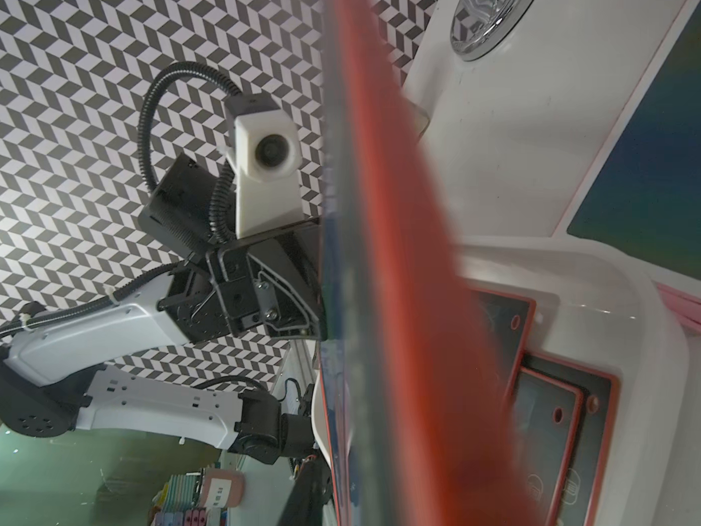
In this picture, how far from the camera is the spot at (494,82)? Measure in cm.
40.5 cm or so.
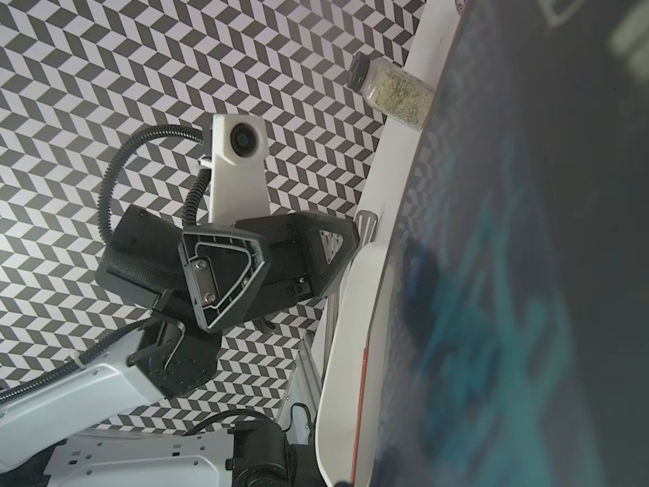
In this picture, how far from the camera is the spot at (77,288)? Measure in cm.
64.5 cm or so.
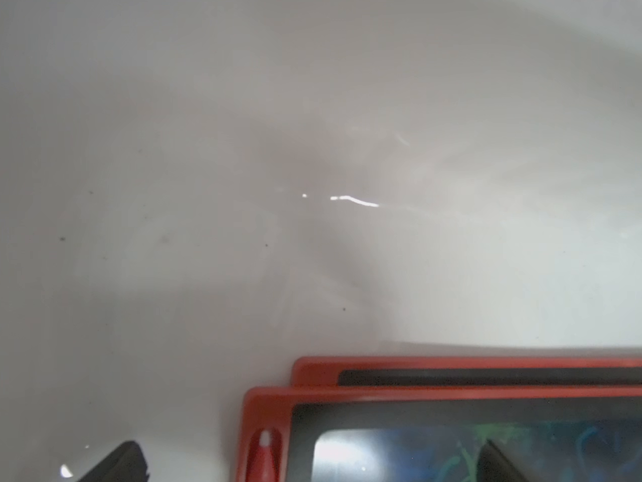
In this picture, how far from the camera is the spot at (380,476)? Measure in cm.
13.4 cm or so.
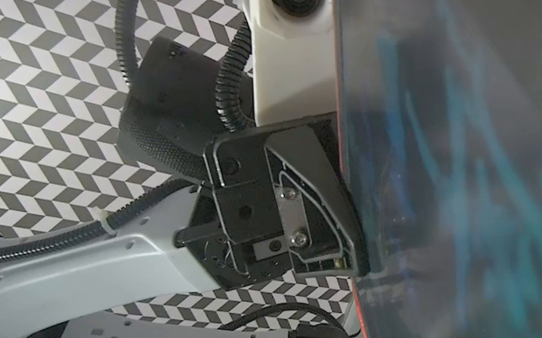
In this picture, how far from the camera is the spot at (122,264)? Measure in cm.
38.4 cm or so.
